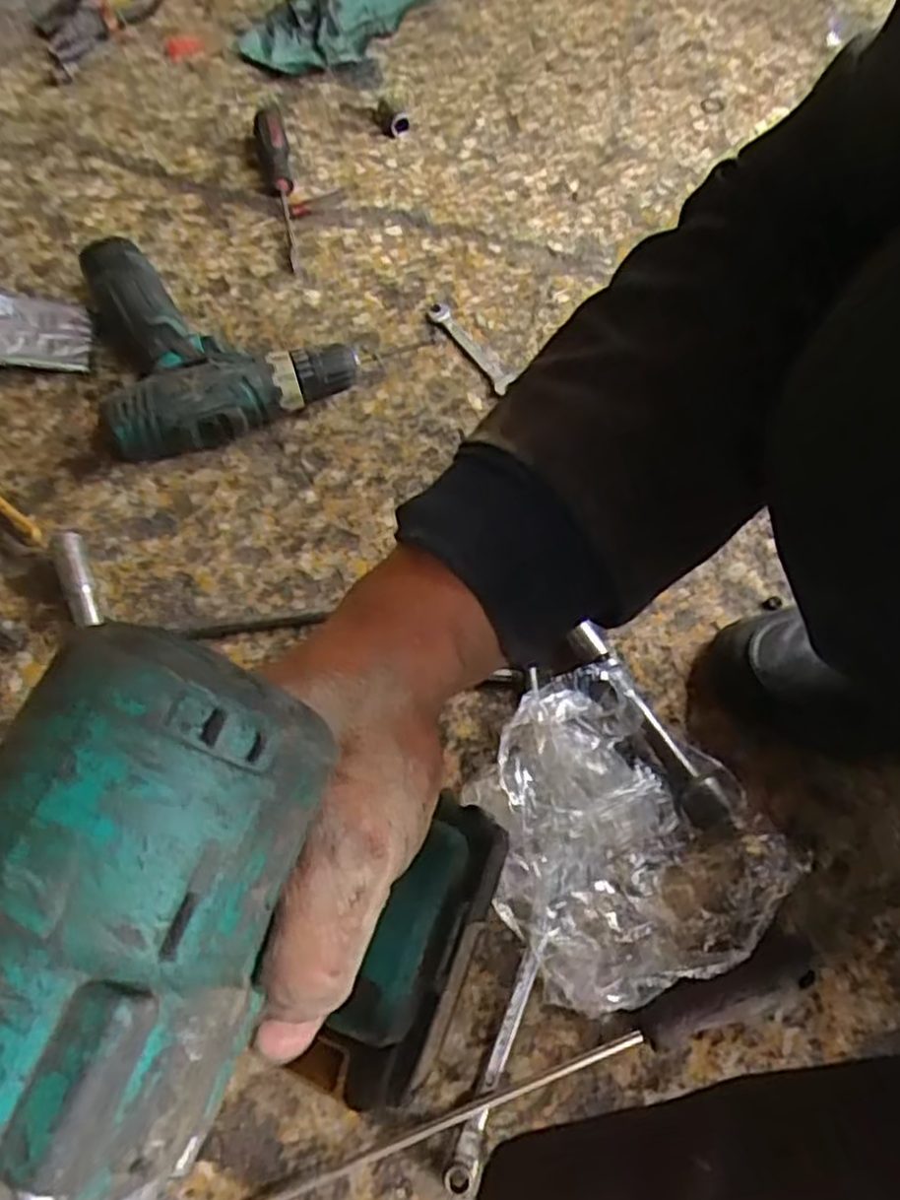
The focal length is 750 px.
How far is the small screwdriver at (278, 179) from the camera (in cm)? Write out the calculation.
Opposite edges: (269, 105), (293, 273)
Physical span across the view: about 15.9 cm
Span in the image = sqrt((293 - 269)^2 + (273 - 105)^2) = 170 px
Depth = focal length * physical span / span in the image = 750 * 15.9 / 170 = 70.1 cm
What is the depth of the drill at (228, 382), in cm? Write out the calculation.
Opposite edges: (79, 257), (358, 379)
Physical span across the view: about 24.2 cm
Span in the image = sqrt((358 - 79)^2 + (379 - 257)^2) = 305 px
Depth = focal length * physical span / span in the image = 750 * 24.2 / 305 = 59.5 cm
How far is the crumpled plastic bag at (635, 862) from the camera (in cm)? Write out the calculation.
Opposite edges: (508, 720), (746, 960)
Physical span across the view: about 20.4 cm
Span in the image = sqrt((746 - 508)^2 + (960 - 720)^2) = 338 px
Depth = focal length * physical span / span in the image = 750 * 20.4 / 338 = 45.3 cm
